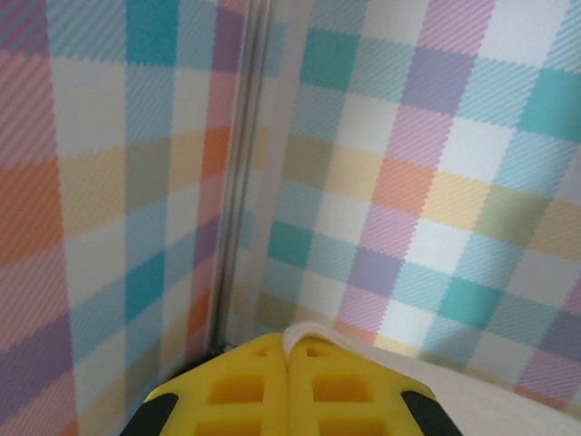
Question: Which is nearest the camera out of the spot at <141, 186> and the spot at <325, 302>?
Answer: the spot at <141, 186>

Question: what is distance of the spot at <54, 157> to the camera
Answer: ~31.9 cm

Question: Given the spot at <29, 200> and the spot at <519, 284>, return the one farther from the camera.
Answer: the spot at <519, 284>

Question: Camera-to-spot at <331, 292> range?
Answer: ~72.4 cm

Question: distance the spot at <331, 292> and the spot at <325, 302>
Answer: ~2.9 cm

Question: distance camera the spot at <328, 106>
Answer: ~60.6 cm

